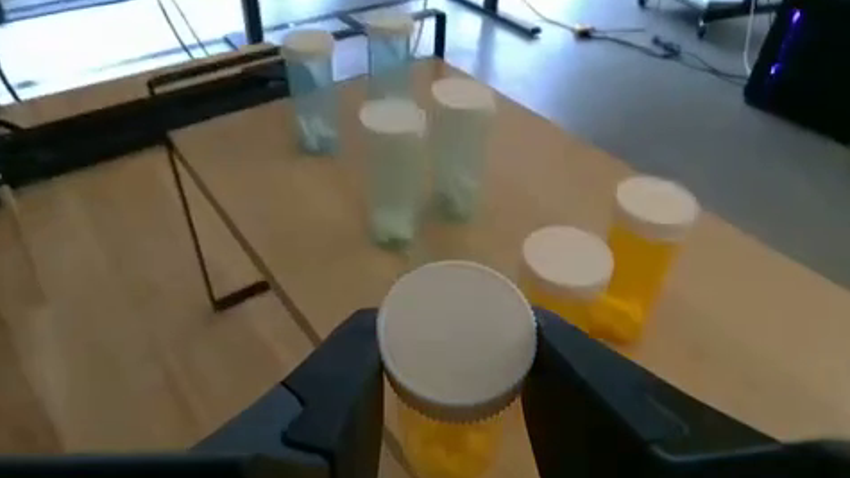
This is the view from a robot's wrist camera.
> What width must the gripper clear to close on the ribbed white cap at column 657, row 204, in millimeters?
roughly 25 millimeters
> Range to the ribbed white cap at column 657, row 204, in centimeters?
roughly 18.7 centimeters
